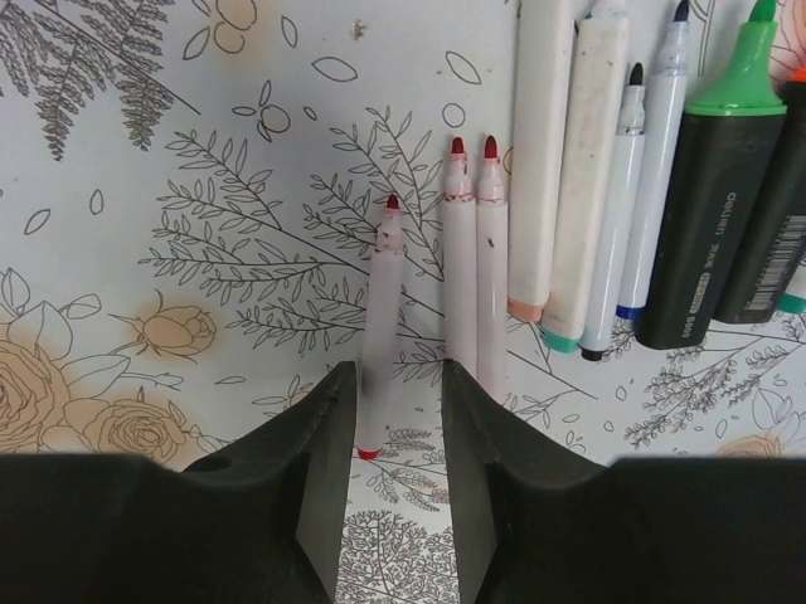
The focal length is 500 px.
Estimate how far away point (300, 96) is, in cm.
11.9
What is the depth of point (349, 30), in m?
0.115
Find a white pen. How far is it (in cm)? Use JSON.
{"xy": [627, 154], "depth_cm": 13.1}
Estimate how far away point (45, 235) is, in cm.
12.2
